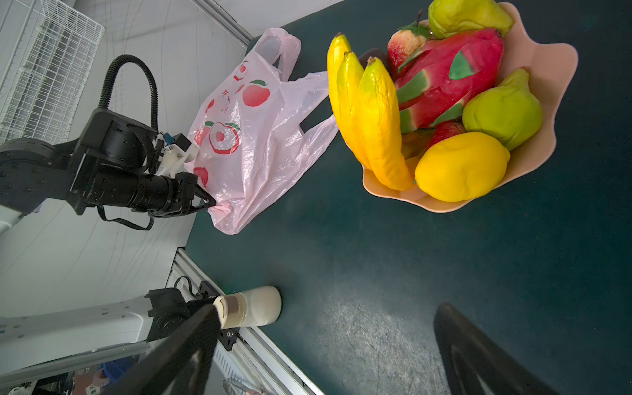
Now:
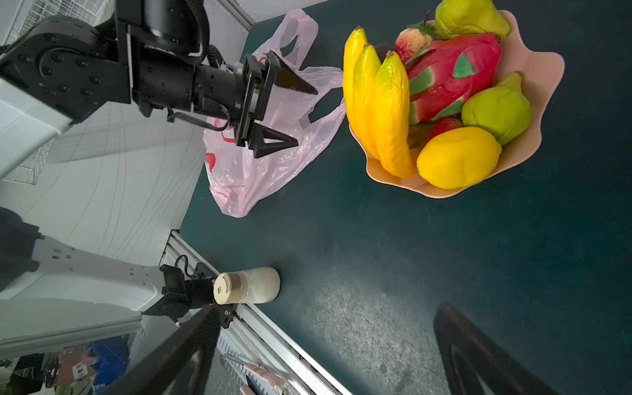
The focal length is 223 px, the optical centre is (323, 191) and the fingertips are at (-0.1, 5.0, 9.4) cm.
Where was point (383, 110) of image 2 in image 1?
[370, 122]
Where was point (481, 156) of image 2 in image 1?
[485, 165]
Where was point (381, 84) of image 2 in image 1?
[365, 94]
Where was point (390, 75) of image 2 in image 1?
[374, 83]
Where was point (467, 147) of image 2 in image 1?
[469, 156]
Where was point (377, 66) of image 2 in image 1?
[360, 75]
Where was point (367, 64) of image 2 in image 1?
[349, 72]
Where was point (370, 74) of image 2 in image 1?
[353, 83]
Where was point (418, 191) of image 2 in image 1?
[419, 204]
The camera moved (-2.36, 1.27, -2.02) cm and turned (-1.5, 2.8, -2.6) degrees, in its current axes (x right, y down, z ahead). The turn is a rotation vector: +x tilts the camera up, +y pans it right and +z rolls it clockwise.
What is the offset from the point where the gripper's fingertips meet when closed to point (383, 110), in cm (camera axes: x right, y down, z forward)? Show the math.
Match in image 1: (370, 122)
Lens distortion: small
With the camera's turn undone = (370, 122) rotated by (1.5, -2.8, 2.6) degrees = (362, 118)
Disparity in x = 362 − 383 = -21 px
Pixels from centre = 362 − 323 = 39 px
Depth = (focal length × move right − pixels from centre × move ahead) / disparity = (223 × (-2.36) − 39 × (-2.02)) / (-21) = (-526.28 − (-78.78)) / (-21) = -447.5 / (-21) = 21.3 cm
Right of the camera ≈ 5.7 cm
Down from the camera ≈ -7.2 cm
Offset = (right, down, depth) − fingertips = (5.7, -7.2, 21.3) − (-0.1, 5.0, 9.4) = (5.8, -12.2, 11.9) cm
Is that point where the fingertips would close? no
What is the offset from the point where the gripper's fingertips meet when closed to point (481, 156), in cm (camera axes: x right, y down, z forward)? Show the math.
Match in image 1: (485, 165)
Lens distortion: small, but non-square pixels can throw off triangulation
Estimated depth ≈ 23.2 cm
Right of the camera ≈ 16.4 cm
Down from the camera ≈ -3.4 cm
Offset = (right, down, depth) − fingertips = (16.4, -3.4, 23.2) − (-0.1, 5.0, 9.4) = (16.5, -8.4, 13.8) cm
Is that point where the fingertips would close? no
